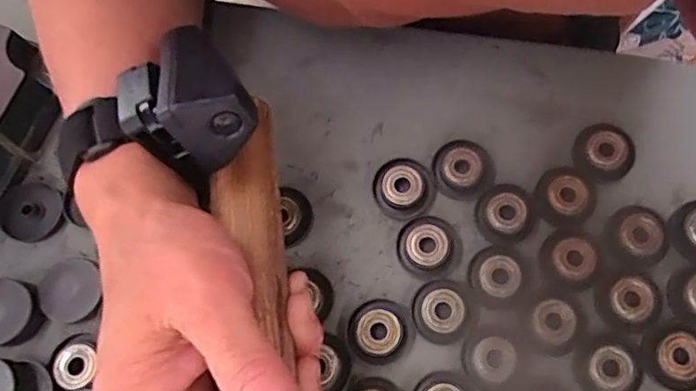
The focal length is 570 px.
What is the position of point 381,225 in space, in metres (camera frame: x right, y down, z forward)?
(0.019, 0.016, 0.308)

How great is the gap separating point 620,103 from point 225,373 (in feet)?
0.840

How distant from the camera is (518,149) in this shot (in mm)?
312

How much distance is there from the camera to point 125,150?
23.5 cm

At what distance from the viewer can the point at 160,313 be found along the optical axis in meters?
0.190

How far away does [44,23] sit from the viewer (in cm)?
28.8

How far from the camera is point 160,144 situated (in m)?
0.236

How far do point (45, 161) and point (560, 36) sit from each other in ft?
1.054

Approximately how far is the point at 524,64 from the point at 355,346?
0.611 feet

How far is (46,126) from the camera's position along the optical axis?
13.58 inches

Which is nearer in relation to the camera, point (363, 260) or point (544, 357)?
point (544, 357)

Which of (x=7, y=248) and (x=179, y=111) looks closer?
(x=179, y=111)

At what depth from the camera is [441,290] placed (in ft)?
0.937

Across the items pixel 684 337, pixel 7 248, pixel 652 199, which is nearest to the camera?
pixel 684 337

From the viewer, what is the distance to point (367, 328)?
28.5 cm

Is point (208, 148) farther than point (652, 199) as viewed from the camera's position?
No

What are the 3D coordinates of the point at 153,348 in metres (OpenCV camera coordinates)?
(-0.062, 0.049, 0.192)

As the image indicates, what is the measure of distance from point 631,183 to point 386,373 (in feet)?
0.546

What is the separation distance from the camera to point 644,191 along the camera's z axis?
0.974 feet

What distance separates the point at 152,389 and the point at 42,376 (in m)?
0.138

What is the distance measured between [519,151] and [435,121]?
0.166ft

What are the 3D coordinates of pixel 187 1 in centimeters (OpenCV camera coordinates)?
(-8.3, -10.2, 30.8)

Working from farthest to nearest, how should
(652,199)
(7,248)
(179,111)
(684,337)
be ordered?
(7,248), (652,199), (684,337), (179,111)
